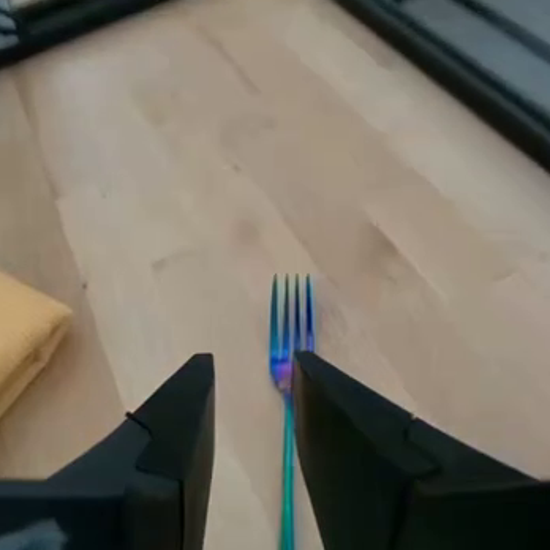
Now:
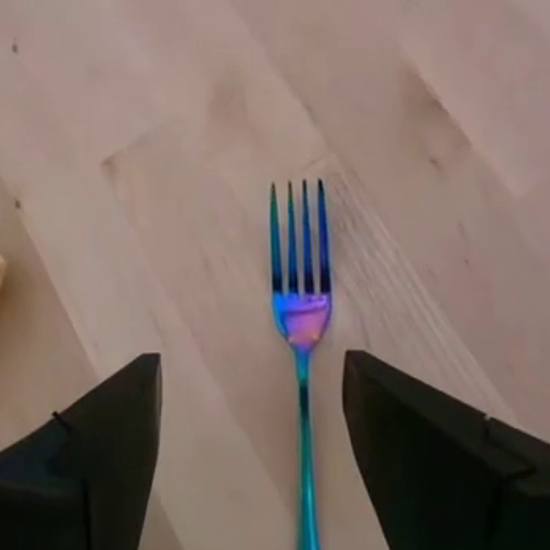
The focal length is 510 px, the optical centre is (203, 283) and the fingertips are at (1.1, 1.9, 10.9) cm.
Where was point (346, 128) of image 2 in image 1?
[328, 253]
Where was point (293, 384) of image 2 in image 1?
[281, 425]
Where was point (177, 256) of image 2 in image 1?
[199, 327]
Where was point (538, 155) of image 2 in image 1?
[459, 278]
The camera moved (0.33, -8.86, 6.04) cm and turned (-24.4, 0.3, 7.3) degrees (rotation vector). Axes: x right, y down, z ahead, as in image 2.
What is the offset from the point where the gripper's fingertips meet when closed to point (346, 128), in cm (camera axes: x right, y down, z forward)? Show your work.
In image 1: (328, 253)
Lens distortion: small
With the camera's turn undone = (328, 253) rotated by (24.4, -0.3, -7.3) degrees = (321, -4)
Disparity in y = -4 − 128 = -132 px
Pixels from centre = -4 − 283 = -287 px
Depth = (focal length × move down − pixels from centre × move ahead) ÷ disparity = (510 × (-8.86) − (-287) × 6.04) ÷ (-132) = (-4518.6 − (-1733.48)) ÷ (-132) = -2785.12 ÷ (-132) = 21.1 cm
Right of the camera = (x − centre x) × depth ÷ focal length = (346 − 203) × 21.1 ÷ 510 = 5.9 cm
Down from the camera = (y − centre y) × depth ÷ focal length = (128 − 283) × 21.1 ÷ 510 = -6.4 cm
From the fingertips = (right, down, depth) − fingertips = (5.9, -6.4, 21.1) − (1.1, 1.9, 10.9) = (4.8, -8.3, 10.2) cm
Would the fingertips close on that exact spot? no
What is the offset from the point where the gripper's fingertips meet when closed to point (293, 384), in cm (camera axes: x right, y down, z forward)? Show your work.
In image 1: (281, 425)
Lens distortion: small
With the camera's turn undone = (281, 425) rotated by (24.4, -0.3, -7.3) degrees = (280, 194)
Disparity in y = 194 − 384 = -190 px
Pixels from centre = 194 − 283 = -89 px
Depth = (focal length × move down − pixels from centre × move ahead) ÷ disparity = (510 × (-8.86) − (-89) × 6.04) ÷ (-190) = (-4518.6 − (-537.56)) ÷ (-190) = -3981.04 ÷ (-190) = 21.0 cm
Right of the camera = (x − centre x) × depth ÷ focal length = (293 − 203) × 21.0 ÷ 510 = 3.7 cm
Down from the camera = (y − centre y) × depth ÷ focal length = (384 − 283) × 21.0 ÷ 510 = 4.2 cm
From the fingertips = (right, down, depth) − fingertips = (3.7, 4.2, 21.0) − (1.1, 1.9, 10.9) = (2.6, 2.3, 10.1) cm
Would the fingertips close on that exact spot? no
